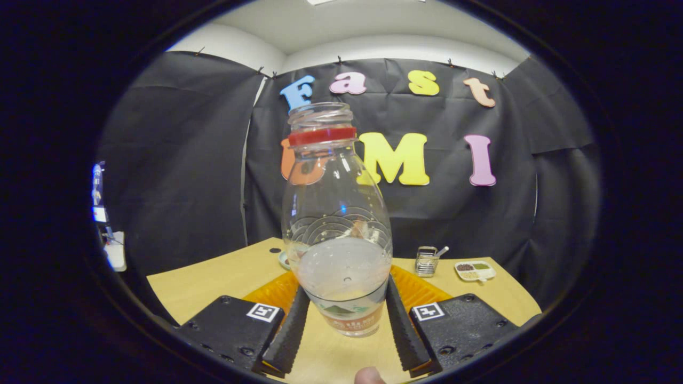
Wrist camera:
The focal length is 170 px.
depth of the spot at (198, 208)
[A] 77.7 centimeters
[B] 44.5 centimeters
[A]
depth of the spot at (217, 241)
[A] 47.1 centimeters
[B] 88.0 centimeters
[B]
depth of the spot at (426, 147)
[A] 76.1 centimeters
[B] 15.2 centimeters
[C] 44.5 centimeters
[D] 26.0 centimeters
[A]
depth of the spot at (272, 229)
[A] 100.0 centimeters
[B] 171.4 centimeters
[A]
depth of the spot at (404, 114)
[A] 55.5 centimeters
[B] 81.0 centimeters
[B]
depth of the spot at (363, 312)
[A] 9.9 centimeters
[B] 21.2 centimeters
[A]
